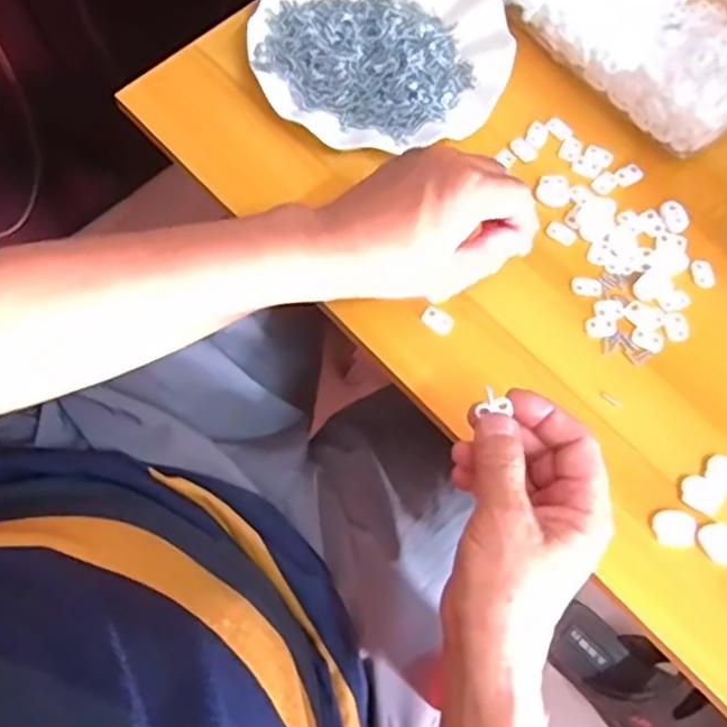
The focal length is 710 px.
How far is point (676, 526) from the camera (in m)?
0.409
